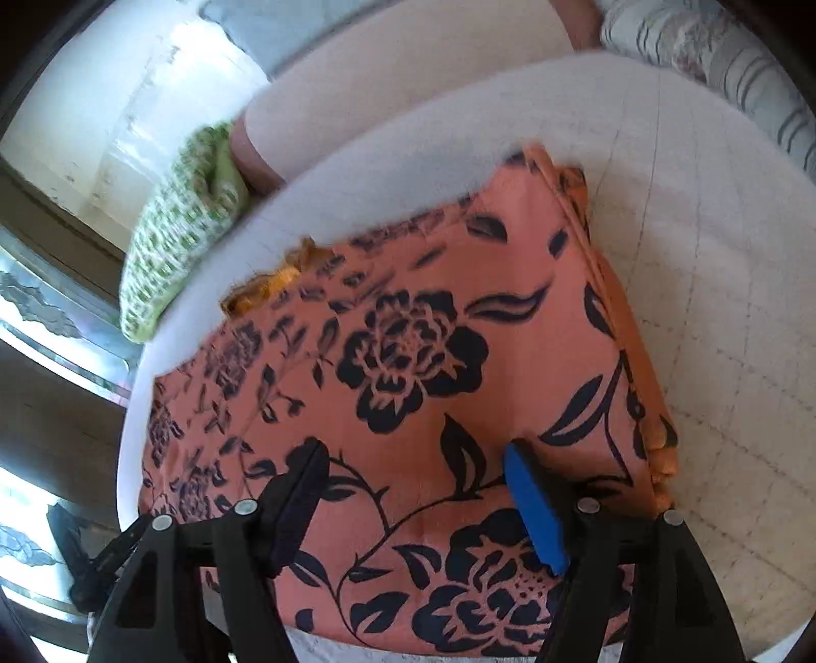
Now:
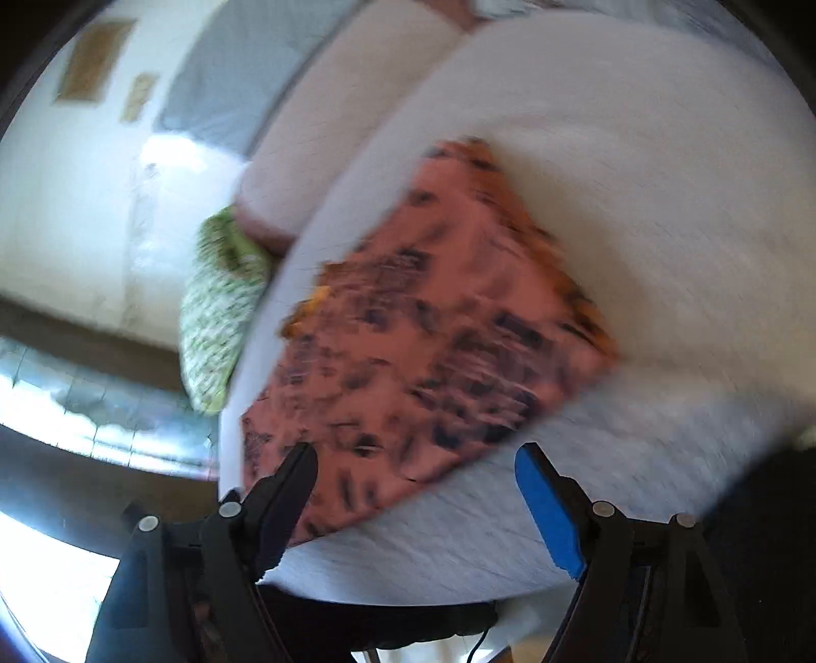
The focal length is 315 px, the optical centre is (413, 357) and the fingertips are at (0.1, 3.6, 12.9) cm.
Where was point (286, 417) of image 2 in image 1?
[200, 425]
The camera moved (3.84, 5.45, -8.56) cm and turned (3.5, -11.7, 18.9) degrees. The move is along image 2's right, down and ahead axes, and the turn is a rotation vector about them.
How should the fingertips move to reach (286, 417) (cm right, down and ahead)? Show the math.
Same point in image 1: (200, 425)
Lens distortion: too large to triangulate
Estimated depth ≈ 32.8 cm
Right of the camera ≈ -14.2 cm
Down from the camera ≈ 6.7 cm
From the fingertips = (right, down, depth) − fingertips = (-14.2, 6.7, 32.8) − (0.1, 3.6, 12.9) = (-14.3, 3.1, 19.9) cm
Between the fingers? no
